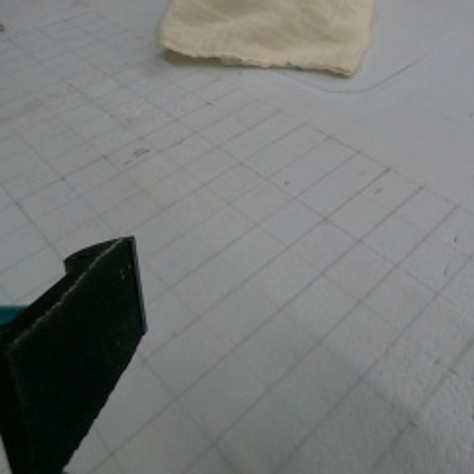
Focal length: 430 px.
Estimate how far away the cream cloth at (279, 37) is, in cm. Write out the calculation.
True size: about 14.6 cm
Opposite edges: (160, 37), (368, 37)
Size in the image = 368 - 160 = 208 px
Distance from the camera = focal length * true size / size in the image = 430 * 14.6 / 208 = 30.2 cm
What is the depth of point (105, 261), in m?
0.079
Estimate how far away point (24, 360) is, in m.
0.058
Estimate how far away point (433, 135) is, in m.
0.232
